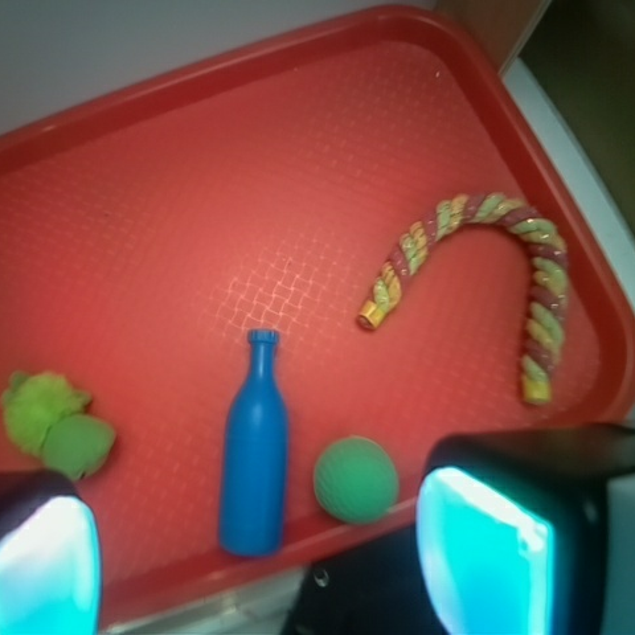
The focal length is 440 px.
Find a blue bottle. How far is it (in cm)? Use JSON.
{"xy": [258, 422], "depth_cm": 21.8}
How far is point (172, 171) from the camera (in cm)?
27.7
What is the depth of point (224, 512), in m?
0.214
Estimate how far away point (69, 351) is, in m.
0.253
